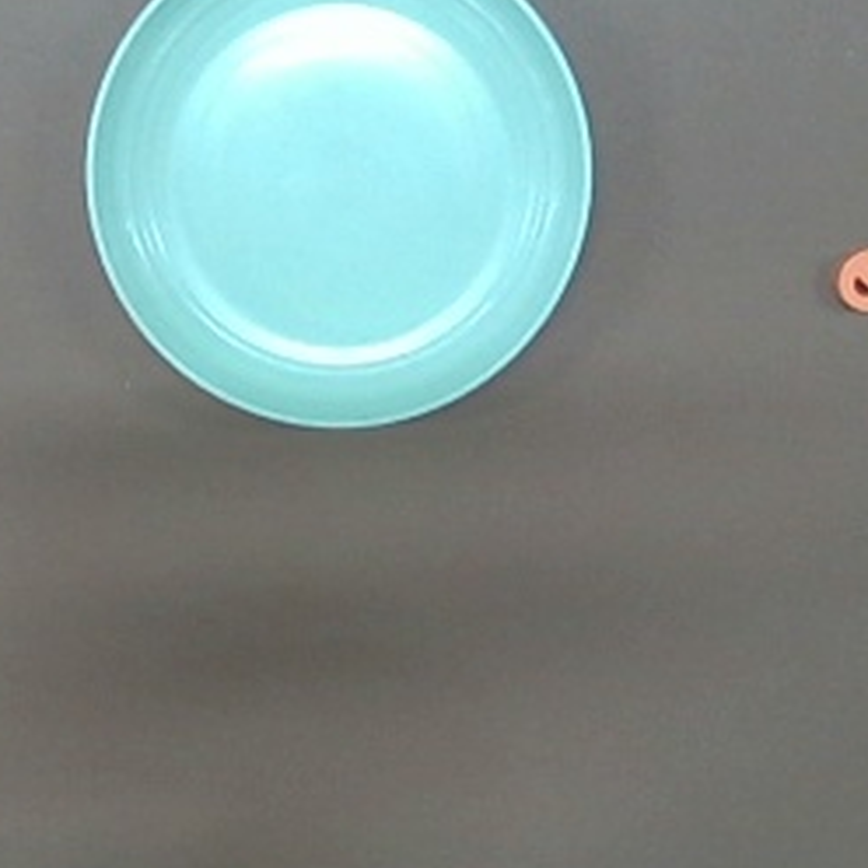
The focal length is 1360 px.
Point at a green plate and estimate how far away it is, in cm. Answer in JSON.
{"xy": [341, 166], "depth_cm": 54.8}
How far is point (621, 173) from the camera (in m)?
0.55
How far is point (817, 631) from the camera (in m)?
0.59
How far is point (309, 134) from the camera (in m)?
0.55
